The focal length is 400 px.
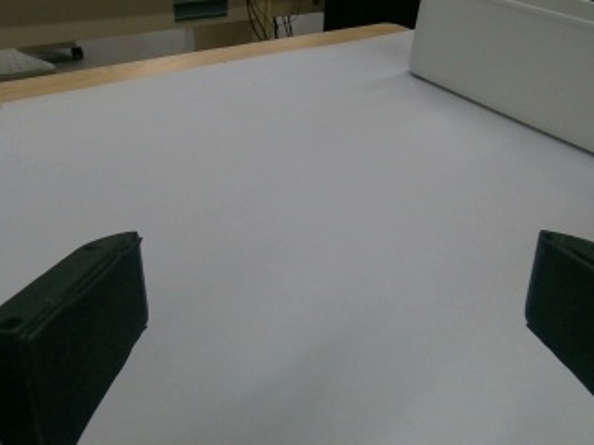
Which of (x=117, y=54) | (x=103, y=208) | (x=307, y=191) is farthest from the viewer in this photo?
(x=117, y=54)

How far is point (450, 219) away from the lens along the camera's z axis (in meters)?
0.262

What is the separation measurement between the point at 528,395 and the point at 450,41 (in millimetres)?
343

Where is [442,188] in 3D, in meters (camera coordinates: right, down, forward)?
(0.104, -0.025, 0.289)

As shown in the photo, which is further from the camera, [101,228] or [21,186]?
[21,186]

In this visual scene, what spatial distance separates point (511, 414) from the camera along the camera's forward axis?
16.6 cm

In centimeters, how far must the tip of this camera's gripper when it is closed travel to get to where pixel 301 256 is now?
11.1

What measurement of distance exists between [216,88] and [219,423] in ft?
1.016

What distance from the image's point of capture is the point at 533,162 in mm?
330

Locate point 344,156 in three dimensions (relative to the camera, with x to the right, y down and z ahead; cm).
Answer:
(3.6, -5.0, 30.8)

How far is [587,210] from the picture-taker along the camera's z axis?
28.4 centimetres

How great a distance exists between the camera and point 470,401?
0.554 ft

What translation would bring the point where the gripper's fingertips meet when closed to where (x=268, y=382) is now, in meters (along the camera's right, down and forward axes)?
(-0.021, 0.059, 0.053)

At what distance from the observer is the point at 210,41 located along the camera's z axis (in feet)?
6.416

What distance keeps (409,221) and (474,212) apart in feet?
0.165

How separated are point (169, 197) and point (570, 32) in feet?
1.100

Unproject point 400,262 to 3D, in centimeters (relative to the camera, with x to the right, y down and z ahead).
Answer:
(5.8, 2.3, 22.8)

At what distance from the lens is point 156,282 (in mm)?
201

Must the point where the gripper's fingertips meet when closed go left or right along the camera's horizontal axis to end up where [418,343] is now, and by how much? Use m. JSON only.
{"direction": "right", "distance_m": 0.048}

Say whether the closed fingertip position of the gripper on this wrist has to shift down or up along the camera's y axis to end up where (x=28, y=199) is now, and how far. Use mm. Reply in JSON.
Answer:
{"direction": "up", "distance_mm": 21}

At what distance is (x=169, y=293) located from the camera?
196mm

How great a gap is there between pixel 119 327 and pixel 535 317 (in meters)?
0.087

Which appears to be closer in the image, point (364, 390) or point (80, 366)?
point (80, 366)

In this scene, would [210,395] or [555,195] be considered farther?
[555,195]

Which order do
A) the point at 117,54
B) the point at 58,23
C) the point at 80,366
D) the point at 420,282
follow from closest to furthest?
the point at 80,366, the point at 420,282, the point at 58,23, the point at 117,54

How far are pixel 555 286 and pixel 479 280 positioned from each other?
0.496 feet

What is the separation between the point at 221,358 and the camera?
173mm
